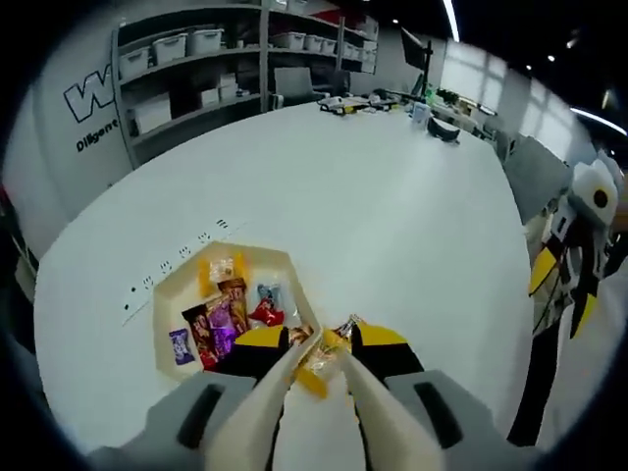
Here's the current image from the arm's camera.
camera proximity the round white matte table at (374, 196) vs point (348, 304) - point (348, 304)
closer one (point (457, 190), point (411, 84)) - point (457, 190)
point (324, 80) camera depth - 275.0 centimeters
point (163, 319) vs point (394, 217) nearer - point (163, 319)
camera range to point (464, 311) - 23.4 centimeters
